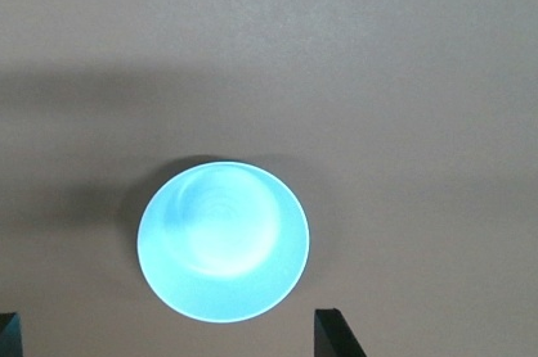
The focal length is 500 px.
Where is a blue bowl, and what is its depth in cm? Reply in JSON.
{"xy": [222, 231], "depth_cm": 39.0}
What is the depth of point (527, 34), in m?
0.361
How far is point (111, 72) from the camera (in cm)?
36.3
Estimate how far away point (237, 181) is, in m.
0.381
